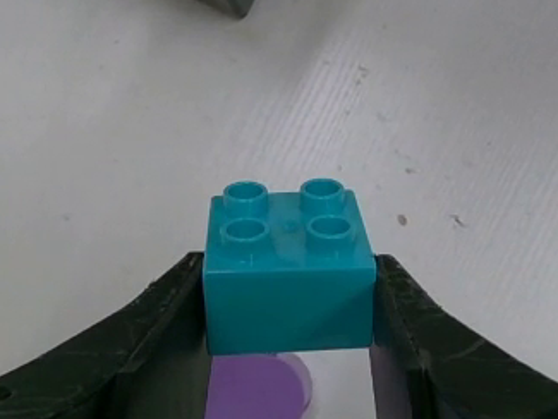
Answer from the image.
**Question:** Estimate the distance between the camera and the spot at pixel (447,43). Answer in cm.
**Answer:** 33.3 cm

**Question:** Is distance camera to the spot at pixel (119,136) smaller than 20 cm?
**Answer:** no

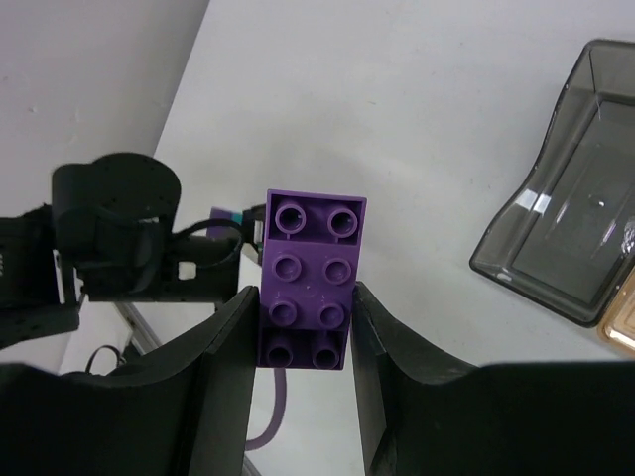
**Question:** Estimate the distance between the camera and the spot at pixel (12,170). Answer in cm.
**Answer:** 61.9 cm

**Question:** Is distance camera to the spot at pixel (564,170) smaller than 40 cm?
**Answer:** yes

